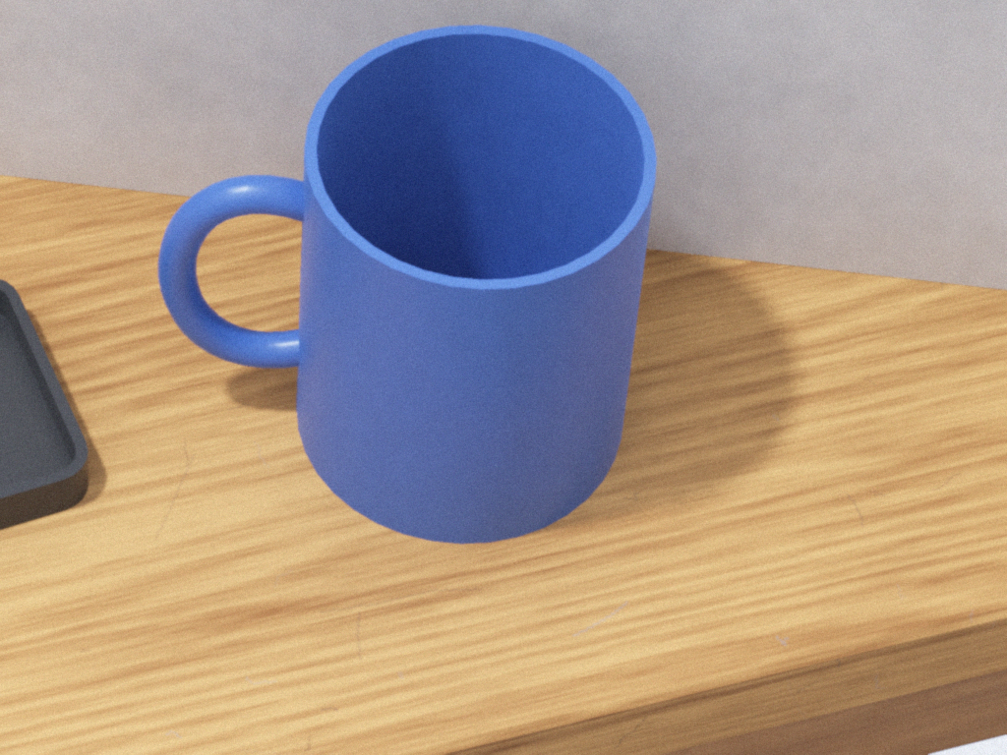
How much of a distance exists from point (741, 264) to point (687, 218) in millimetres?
22

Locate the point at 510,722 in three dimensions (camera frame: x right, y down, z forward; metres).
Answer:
(0.002, 0.088, 1.056)

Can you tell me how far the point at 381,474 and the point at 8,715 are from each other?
114 millimetres

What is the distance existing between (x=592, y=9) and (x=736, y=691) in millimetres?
181

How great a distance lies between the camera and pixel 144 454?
110.2 cm

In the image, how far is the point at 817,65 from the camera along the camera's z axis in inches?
43.02

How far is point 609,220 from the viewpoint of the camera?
42.73 inches

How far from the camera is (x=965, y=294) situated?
1.154m

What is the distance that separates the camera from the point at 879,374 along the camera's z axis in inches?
44.65

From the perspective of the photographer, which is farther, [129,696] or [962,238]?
[962,238]

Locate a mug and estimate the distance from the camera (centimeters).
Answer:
(432, 353), 103.0 centimeters

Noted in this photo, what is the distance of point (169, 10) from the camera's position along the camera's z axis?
110.1 centimetres

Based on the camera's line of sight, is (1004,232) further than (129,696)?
Yes

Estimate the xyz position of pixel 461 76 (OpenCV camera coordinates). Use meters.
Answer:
(-0.011, -0.078, 1.073)

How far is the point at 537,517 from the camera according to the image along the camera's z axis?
109.0 cm

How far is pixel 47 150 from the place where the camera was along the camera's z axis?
1.150m

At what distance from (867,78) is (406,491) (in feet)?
0.537
